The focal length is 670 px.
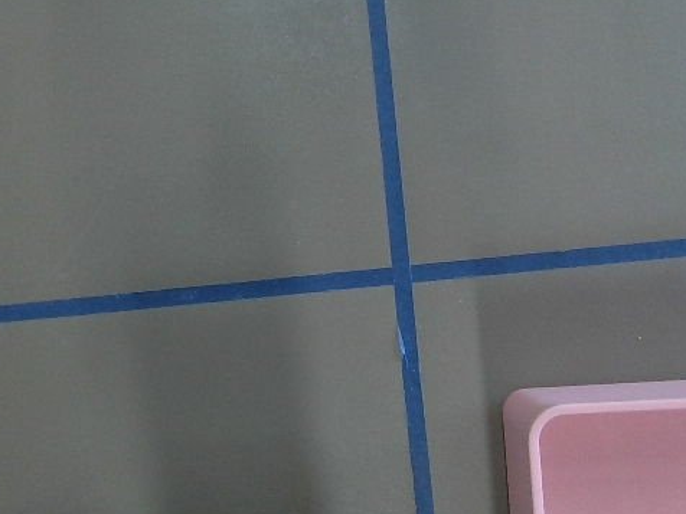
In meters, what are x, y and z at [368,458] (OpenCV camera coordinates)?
(0.014, 0.112, 0.371)

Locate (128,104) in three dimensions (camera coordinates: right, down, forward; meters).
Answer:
(-0.124, -0.089, 0.385)

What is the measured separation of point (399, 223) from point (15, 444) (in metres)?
0.25

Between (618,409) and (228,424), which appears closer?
(618,409)

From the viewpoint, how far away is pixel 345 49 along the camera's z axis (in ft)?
1.25

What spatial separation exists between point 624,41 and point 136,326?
321 mm

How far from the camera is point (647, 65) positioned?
373 mm

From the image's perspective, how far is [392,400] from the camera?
0.37 metres

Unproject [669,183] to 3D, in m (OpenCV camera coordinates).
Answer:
(0.182, -0.041, 0.369)

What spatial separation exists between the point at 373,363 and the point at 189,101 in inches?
7.22

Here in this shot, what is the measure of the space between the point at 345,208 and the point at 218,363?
11.3 centimetres

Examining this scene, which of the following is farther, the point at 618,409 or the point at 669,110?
the point at 669,110

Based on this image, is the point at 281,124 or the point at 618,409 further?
the point at 281,124

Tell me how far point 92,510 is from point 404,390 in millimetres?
187

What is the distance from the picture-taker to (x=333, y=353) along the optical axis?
0.37 meters

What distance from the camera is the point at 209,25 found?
1.263 ft

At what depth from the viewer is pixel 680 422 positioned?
0.36m

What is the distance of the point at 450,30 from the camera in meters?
0.38

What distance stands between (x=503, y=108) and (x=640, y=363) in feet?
0.53

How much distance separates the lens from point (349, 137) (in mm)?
379

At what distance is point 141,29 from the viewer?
0.39 m
